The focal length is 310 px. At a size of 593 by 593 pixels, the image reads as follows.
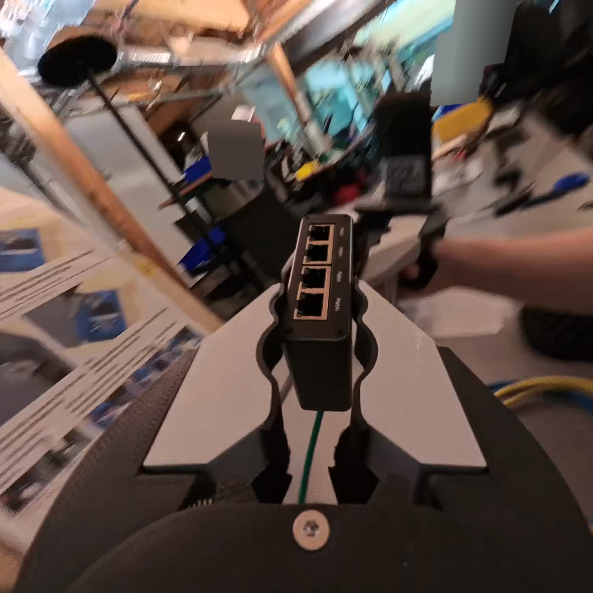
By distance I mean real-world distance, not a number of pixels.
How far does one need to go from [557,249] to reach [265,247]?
0.946m

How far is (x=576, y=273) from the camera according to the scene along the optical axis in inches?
10.91

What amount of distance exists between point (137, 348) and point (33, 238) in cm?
18.6

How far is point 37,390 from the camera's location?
0.342 meters

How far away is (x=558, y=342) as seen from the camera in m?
0.331

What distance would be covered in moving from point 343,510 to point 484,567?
0.022m

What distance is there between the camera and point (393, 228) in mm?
219

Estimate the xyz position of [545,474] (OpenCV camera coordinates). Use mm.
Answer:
(49, 35, 55)

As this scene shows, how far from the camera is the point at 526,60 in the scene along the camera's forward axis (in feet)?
4.832

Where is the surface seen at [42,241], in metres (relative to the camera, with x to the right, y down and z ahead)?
(-0.316, -0.066, 0.426)

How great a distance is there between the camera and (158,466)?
0.064m

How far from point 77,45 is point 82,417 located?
197.6 centimetres

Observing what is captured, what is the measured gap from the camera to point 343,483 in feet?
1.139

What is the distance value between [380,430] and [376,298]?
0.191ft

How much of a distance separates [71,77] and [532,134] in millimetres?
2209

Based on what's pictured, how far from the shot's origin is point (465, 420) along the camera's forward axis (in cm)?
6.7

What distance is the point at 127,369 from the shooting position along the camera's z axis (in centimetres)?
39.8

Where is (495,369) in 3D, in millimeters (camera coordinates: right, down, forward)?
(251, 93, 367)
